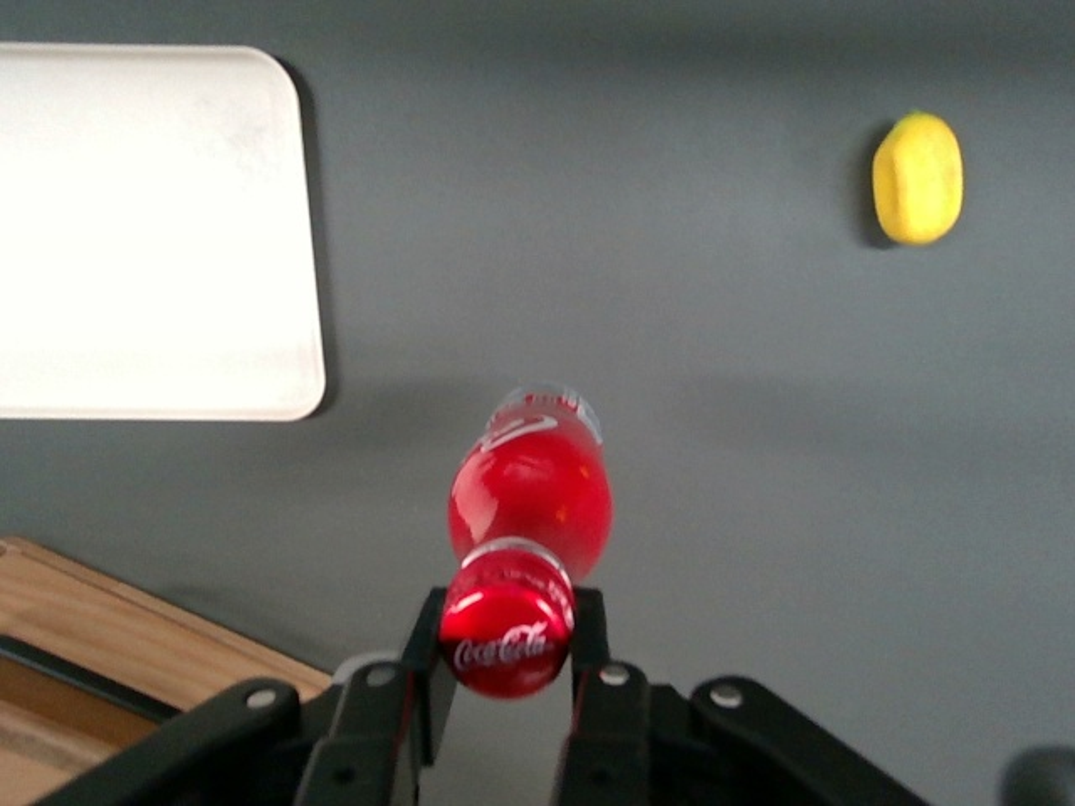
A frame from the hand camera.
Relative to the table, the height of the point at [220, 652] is 2.8 centimeters.
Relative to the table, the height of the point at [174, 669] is 6.1 centimeters.
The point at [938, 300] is 0.0 centimeters above the table.
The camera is 48.8 centimeters above the table.
